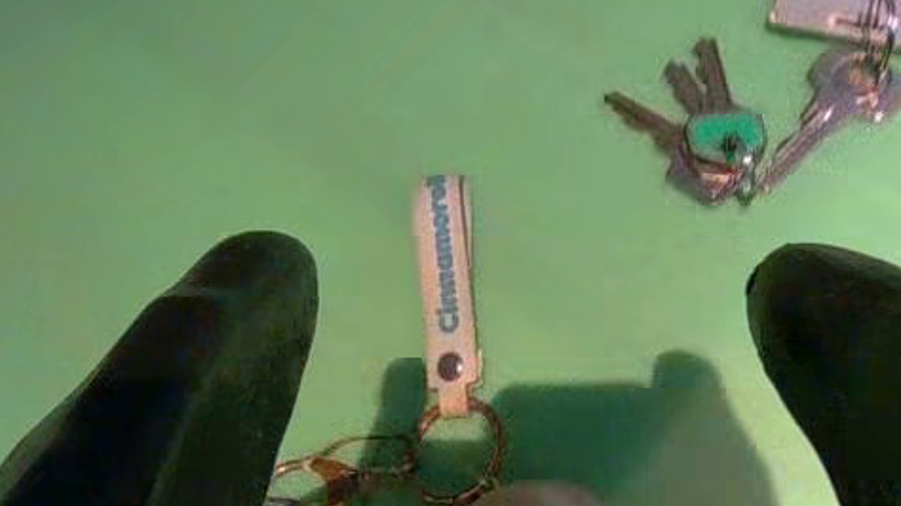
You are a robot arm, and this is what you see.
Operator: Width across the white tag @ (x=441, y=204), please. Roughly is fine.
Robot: 15 mm
